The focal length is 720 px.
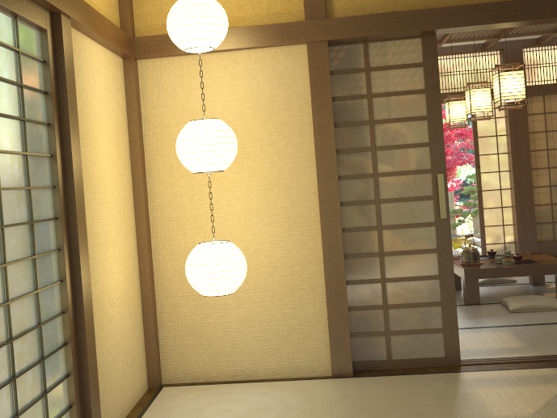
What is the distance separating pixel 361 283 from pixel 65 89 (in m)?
2.46

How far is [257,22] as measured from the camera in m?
4.79

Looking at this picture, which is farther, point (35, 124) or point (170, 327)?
point (170, 327)

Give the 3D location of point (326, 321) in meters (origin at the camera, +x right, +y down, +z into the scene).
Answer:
(0.32, 0.75, 4.85)

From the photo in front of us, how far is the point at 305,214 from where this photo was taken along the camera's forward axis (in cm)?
482

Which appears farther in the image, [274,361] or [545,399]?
[274,361]

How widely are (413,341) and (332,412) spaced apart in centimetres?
110

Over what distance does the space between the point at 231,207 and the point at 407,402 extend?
167cm

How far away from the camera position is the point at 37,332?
10.1 feet

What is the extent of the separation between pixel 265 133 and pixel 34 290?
7.14 feet

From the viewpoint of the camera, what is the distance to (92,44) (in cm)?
409

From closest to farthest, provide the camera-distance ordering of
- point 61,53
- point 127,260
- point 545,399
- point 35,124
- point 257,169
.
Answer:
1. point 35,124
2. point 61,53
3. point 545,399
4. point 127,260
5. point 257,169

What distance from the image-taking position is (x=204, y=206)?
486 cm

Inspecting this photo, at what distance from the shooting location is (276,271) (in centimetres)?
485

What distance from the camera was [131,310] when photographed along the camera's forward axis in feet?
14.9

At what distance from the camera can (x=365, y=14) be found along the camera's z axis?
468 cm

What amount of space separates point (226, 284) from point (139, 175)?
3.81 feet

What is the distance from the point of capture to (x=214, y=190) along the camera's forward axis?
4.85 meters

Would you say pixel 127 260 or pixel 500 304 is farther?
pixel 500 304

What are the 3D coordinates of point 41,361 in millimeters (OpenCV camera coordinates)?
(-1025, 657, 3077)

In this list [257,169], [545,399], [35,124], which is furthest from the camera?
[257,169]

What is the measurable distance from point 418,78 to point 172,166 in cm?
177

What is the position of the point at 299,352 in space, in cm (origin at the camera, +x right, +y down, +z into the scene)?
(14, 97, 487)
